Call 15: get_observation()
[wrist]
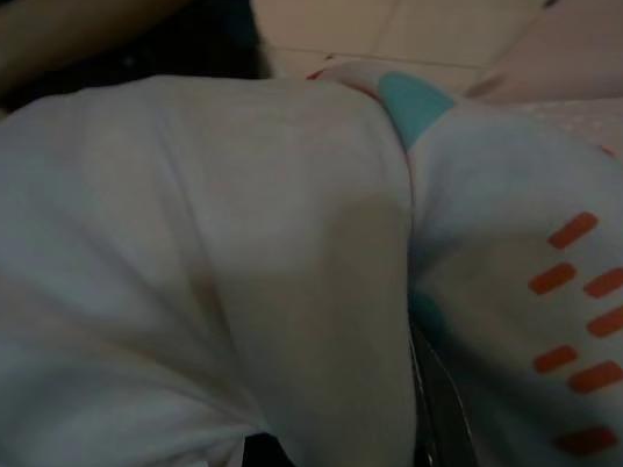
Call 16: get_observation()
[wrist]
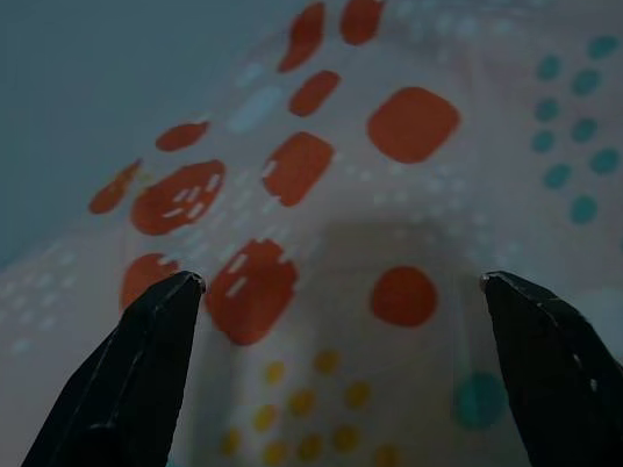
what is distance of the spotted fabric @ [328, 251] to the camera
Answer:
13.7 cm
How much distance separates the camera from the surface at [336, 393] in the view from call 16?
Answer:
11.8 cm
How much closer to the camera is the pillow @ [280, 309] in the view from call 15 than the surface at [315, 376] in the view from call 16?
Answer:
5.9 cm
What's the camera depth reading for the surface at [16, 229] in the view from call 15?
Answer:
7.4 cm
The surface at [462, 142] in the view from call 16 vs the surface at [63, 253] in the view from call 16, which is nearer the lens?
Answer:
The surface at [462, 142] in the view from call 16
